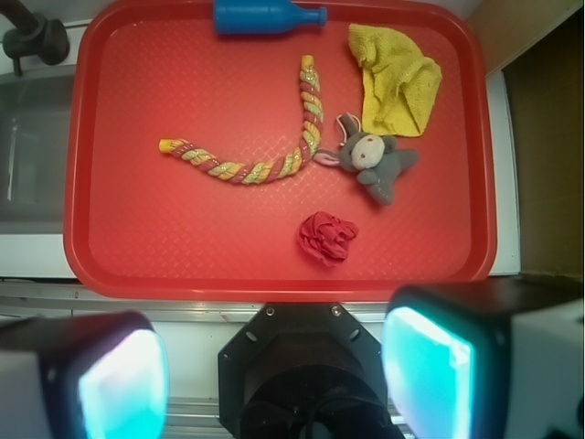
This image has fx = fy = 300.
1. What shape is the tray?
Rectangle with rounded corners
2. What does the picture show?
It shows a top-down view of several small objects on a tray, with parts of a gripper at the bottom edge.
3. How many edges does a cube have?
A cube has 12 edges.
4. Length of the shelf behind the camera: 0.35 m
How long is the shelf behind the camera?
0.35 m
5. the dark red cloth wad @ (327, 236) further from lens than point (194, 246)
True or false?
false
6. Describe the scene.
A red tray holds a blue bottle, a twisted rope-like item, a yellow cloth, a gray plush animal and a crumpled red item. A sink with a faucet is partly visible at the left. Dark gripper parts with glowing cyan areas show along the bottom.
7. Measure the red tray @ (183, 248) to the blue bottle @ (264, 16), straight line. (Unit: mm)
About 232 mm.
